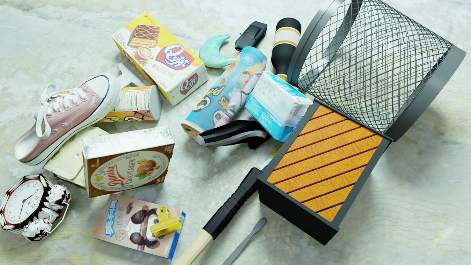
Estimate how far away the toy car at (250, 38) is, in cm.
79.2
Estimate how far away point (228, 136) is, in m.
0.625
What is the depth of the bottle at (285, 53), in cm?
75.0
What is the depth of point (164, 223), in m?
0.575
